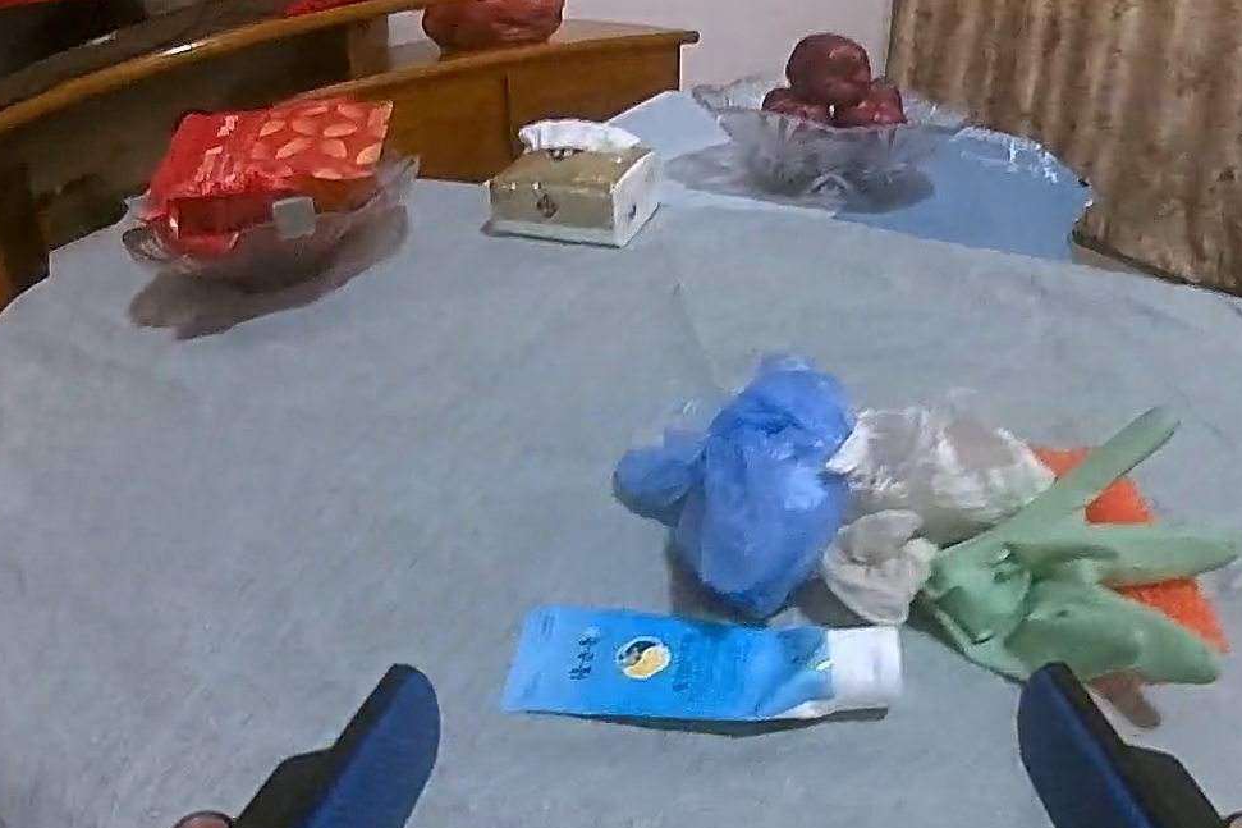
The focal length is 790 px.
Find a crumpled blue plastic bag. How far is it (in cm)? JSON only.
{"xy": [751, 499], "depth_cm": 27.0}
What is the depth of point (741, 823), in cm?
22.2
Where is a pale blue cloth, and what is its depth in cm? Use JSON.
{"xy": [214, 550], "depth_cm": 30.3}
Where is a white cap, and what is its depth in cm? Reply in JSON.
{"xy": [865, 671], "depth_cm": 24.4}
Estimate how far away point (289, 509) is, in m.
0.33
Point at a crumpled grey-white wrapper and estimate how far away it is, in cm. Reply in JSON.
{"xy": [943, 474], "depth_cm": 28.3}
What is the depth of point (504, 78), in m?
1.19
